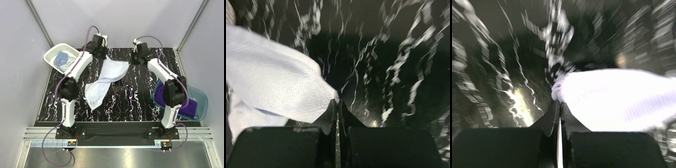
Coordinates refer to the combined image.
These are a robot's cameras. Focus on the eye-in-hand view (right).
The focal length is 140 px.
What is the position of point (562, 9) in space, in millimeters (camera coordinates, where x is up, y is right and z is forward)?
(135, -3, 259)

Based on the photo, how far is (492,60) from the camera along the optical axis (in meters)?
0.258

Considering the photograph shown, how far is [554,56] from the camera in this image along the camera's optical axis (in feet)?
0.889

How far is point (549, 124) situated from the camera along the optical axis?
0.280ft

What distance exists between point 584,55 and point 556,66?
5.7 centimetres

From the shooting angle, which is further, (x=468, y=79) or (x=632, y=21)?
(x=632, y=21)

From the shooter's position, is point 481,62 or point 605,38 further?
point 605,38

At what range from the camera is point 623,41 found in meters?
0.284

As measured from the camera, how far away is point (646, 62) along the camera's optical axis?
0.297 m

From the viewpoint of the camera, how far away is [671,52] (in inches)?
11.82

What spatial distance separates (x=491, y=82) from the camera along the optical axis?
0.865 feet

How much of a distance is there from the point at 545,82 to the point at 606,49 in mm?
137

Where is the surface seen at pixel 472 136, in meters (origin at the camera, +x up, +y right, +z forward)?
(-0.012, -0.022, 0.033)

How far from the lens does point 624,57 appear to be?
289mm

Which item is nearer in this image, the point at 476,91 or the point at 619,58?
the point at 476,91

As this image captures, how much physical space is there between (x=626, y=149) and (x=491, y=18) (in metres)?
0.287

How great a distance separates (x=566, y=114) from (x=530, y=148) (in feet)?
0.234
